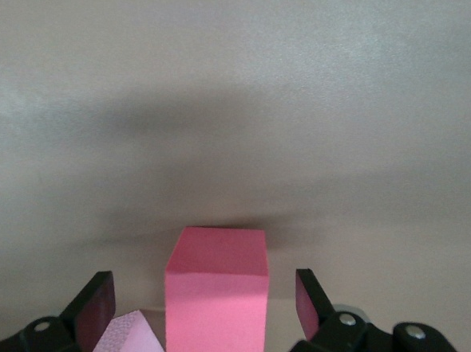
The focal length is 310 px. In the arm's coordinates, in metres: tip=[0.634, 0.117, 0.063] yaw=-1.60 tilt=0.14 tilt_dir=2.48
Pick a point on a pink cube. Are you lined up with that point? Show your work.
Pink cube: pixel (217, 308)
Spot straight below the gripper: (209, 256)
Gap right in the image: about 0.006 m
Gap up in the image: about -0.025 m
Image right, in the arm's axes = (cos(yaw), sin(yaw)) = (cos(-1.60), sin(-1.60)) = (-0.029, -1.000)
Image up, in the arm's axes = (-sin(yaw), cos(yaw)) = (1.000, -0.029)
Move = gap right * image right + gap up * image up = 0.006 * (-0.029, -1.000) + (-0.025) * (1.000, -0.029) = (-0.025, -0.005) m
Target = tip + move = (0.634, 0.117) + (-0.025, -0.005) = (0.609, 0.112) m
Distance to move = sqrt((-0.025)^2 + (-0.005)^2) = 0.025 m
Lined up (within 0.02 m)? 0.025 >= 0.02, so no
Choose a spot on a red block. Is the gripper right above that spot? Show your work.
Red block: pixel (215, 288)
Spot straight below the gripper: (209, 256)
Gap right in the image: about 0.005 m
Gap up in the image: about -0.012 m
Image right, in the arm's axes = (cos(yaw), sin(yaw)) = (cos(-1.60), sin(-1.60)) = (-0.029, -1.000)
Image up, in the arm's axes = (-sin(yaw), cos(yaw)) = (1.000, -0.029)
Move = gap right * image right + gap up * image up = 0.005 * (-0.029, -1.000) + (-0.012) * (1.000, -0.029) = (-0.012, -0.005) m
Target = tip + move = (0.634, 0.117) + (-0.012, -0.005) = (0.622, 0.112) m
Distance to move = sqrt((-0.012)^2 + (-0.005)^2) = 0.013 m
Lined up (within 0.02 m)? 0.013 < 0.02, so yes
